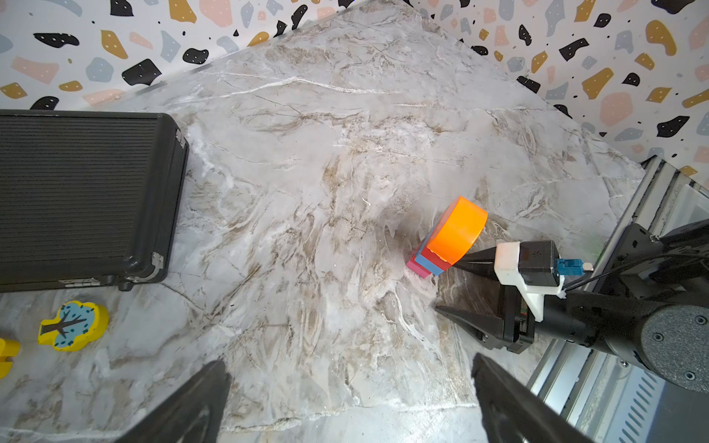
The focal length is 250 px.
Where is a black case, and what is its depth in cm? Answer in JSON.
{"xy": [92, 170], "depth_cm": 29.1}
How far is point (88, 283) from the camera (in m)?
0.272
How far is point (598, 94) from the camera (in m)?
0.531
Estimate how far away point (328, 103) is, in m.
0.473
